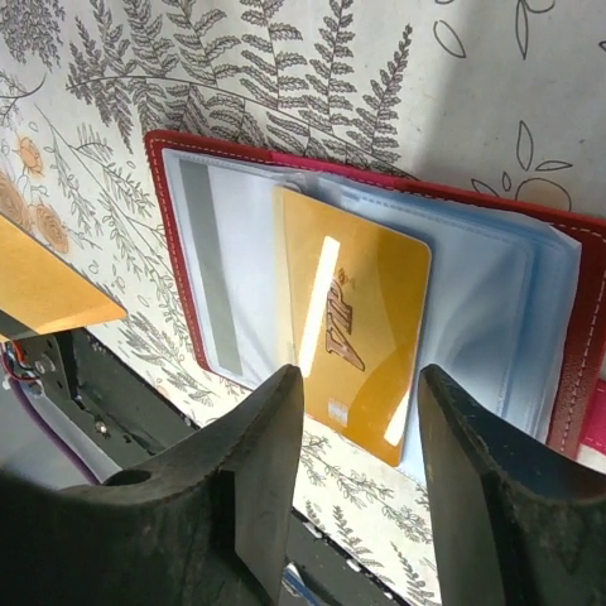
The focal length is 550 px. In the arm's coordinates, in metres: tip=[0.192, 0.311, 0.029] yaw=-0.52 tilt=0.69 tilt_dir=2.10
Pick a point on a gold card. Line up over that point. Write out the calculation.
Gold card: pixel (355, 265)
Going straight down, the gripper lands at: (391, 348)
Error right in the picture ≈ -0.013 m
Error up in the picture ≈ 0.023 m
Picture right, in the arm's axes = (cos(yaw), sin(yaw)) = (cos(-0.52), sin(-0.52)) = (0.868, -0.497)
Picture up, in the arm's axes = (-sin(yaw), cos(yaw)) = (0.497, 0.868)
Move = error right × picture right + error up × picture up = -0.013 × (0.868, -0.497) + 0.023 × (0.497, 0.868) = (0.000, 0.026) m
Target = tip + move = (0.192, 0.311) + (0.000, 0.026) = (0.192, 0.337) m
Length of the move = √(0.000² + 0.026²) = 0.026 m
Lined up before the move (within 0.02 m)? 0.026 ≥ 0.02, so no
